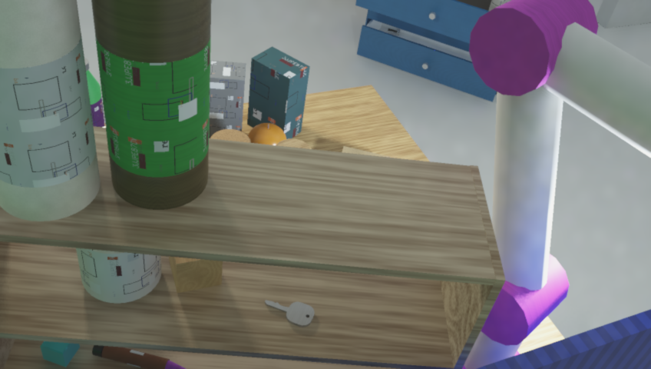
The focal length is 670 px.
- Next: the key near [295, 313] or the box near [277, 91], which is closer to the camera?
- the key
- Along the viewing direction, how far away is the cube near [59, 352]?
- 77.6 cm
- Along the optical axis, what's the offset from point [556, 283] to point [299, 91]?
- 42.8 cm
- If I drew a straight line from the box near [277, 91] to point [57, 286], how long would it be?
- 69.4 cm
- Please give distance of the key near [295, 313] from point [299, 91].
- 68.9 cm
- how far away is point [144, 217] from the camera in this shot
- 59.4 cm
